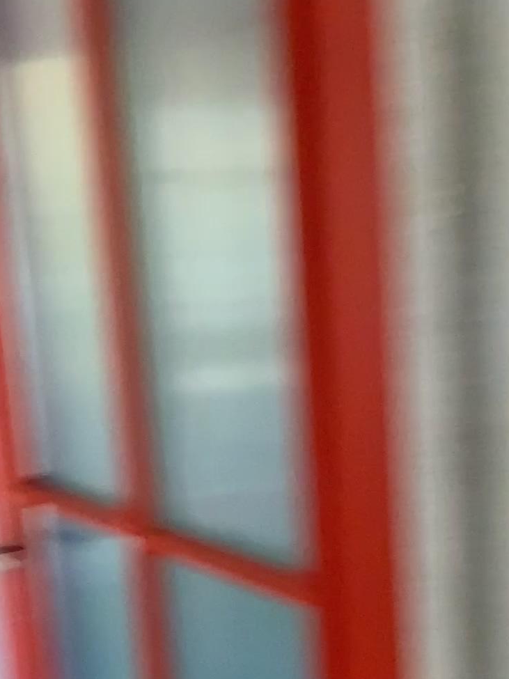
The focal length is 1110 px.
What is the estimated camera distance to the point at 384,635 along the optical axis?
1.16 metres

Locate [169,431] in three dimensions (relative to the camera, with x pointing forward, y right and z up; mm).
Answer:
(2092, -160, -174)

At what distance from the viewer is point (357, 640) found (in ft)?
3.91

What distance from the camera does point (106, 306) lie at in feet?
5.51

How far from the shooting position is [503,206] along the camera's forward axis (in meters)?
0.89

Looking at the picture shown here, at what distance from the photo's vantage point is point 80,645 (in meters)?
2.17

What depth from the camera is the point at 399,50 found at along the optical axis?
93 cm

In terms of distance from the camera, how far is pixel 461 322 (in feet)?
2.98

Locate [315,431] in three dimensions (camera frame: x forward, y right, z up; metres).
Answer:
(1.20, 0.07, -0.10)

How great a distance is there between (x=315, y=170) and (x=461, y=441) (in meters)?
0.35

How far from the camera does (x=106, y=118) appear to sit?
5.62 ft

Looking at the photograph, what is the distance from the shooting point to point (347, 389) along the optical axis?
115cm

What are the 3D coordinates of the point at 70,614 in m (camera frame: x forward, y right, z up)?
(2.13, -0.36, -0.54)
